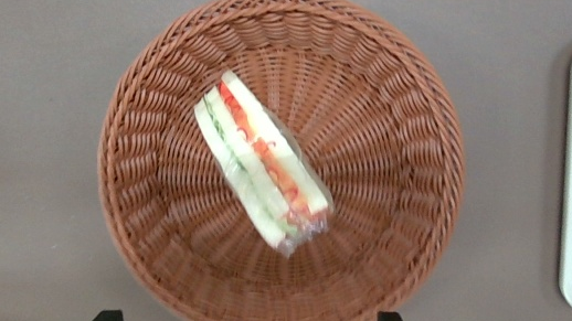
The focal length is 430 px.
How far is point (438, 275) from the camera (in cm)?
41.7
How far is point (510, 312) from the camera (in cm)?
42.5
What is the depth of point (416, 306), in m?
0.424
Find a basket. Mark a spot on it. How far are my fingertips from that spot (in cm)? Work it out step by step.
Where the fingertips would meet: pixel (253, 318), depth ≈ 16.3 cm
Basket: pixel (150, 231), depth ≈ 37.5 cm
Ahead = object depth − fingertip depth = 37.5 − 16.3 = 21.2 cm
Right of the fingertips ≈ -10.6 cm
Down from the fingertips ≈ -0.9 cm
Straight-line distance = √(ahead² + right² + down²) = √(21.2² + (-10.6)² + (-0.9)²) = 23.7 cm
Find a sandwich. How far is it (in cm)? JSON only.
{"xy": [260, 162], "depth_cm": 29.5}
